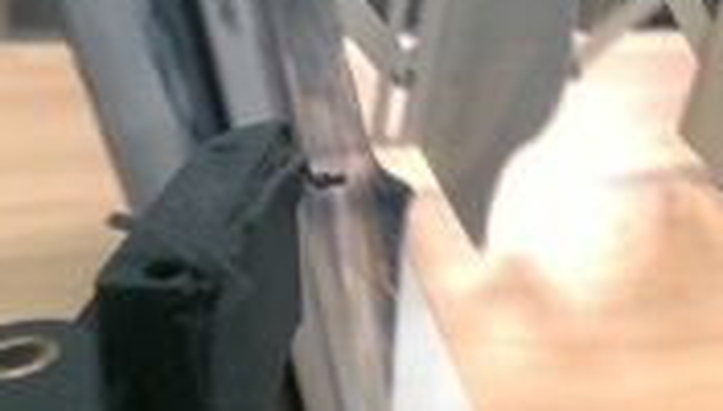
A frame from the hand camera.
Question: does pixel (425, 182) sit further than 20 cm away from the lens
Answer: Yes.

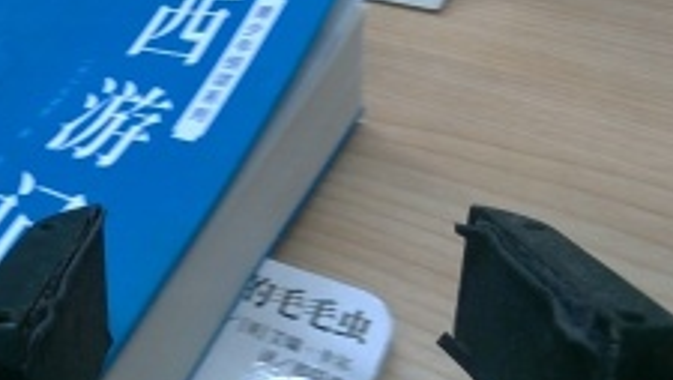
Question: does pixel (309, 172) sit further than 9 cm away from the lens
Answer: Yes.

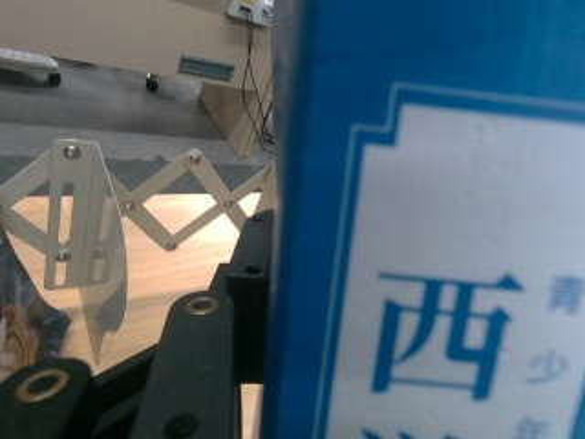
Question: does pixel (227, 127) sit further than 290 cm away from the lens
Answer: No.

